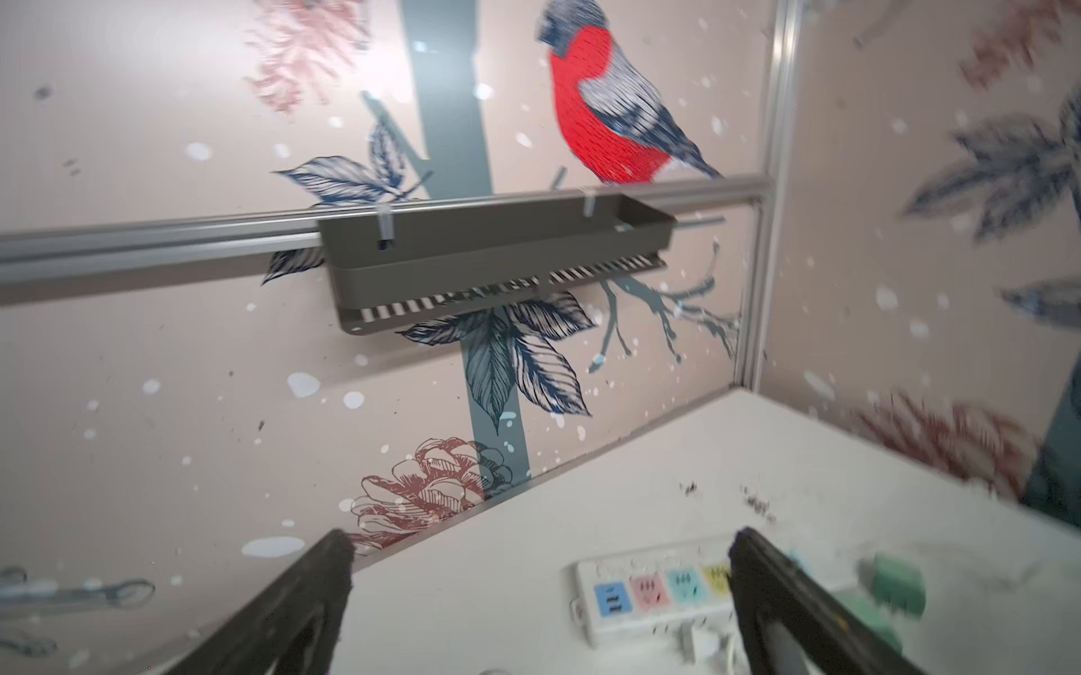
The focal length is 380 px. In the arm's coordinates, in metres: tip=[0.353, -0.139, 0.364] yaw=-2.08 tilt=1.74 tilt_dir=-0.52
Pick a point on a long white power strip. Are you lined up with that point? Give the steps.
Long white power strip: pixel (650, 597)
Going straight down, the gripper lands: below the picture
Gap right in the picture ≈ 0.109 m
Gap up in the picture ≈ 0.238 m
Picture right, in the arm's axes = (cos(yaw), sin(yaw)) = (cos(-2.08), sin(-2.08)) = (-0.487, -0.873)
Picture up, in the arm's axes = (-sin(yaw), cos(yaw)) = (0.873, -0.487)
Move = gap right * picture right + gap up * picture up = 0.109 * (-0.487, -0.873) + 0.238 * (0.873, -0.487) = (0.155, -0.211) m
Goal = tip + move = (0.353, -0.139) + (0.155, -0.211) = (0.508, -0.350) m
Length of the move = sqrt(0.155^2 + (-0.211)^2) = 0.262 m
Lined up (within 0.02 m)? 0.262 >= 0.02, so no
